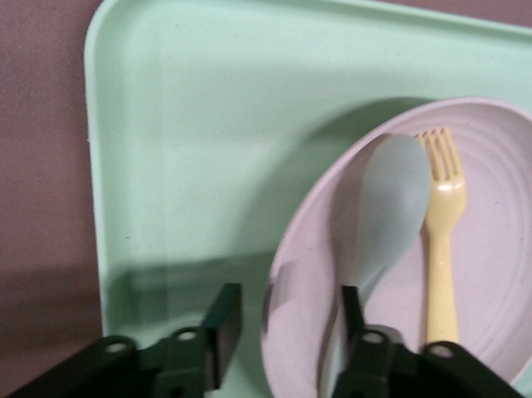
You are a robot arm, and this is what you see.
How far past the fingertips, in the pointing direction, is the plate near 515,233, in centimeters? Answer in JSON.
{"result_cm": 7.4}
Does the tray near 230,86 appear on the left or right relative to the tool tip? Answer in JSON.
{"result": "left"}
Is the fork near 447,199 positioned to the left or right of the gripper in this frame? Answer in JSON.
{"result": "right"}
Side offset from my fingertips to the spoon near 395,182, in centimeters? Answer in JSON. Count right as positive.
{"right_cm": 4.6}
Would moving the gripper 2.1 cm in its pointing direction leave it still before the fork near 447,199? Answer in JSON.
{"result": true}
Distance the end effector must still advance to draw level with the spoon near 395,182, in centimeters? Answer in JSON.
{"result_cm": 0.8}
